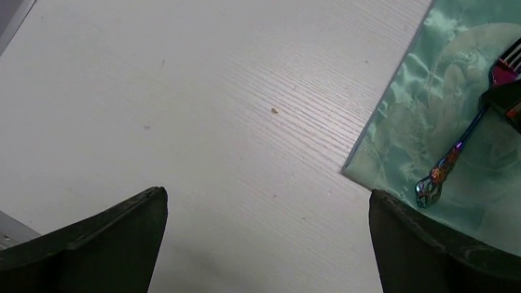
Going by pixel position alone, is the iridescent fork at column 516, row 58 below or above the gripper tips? above
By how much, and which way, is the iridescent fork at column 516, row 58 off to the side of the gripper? 23.4 centimeters to the right
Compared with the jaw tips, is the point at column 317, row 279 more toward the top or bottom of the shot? bottom
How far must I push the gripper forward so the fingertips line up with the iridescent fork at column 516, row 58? 21.5 centimeters
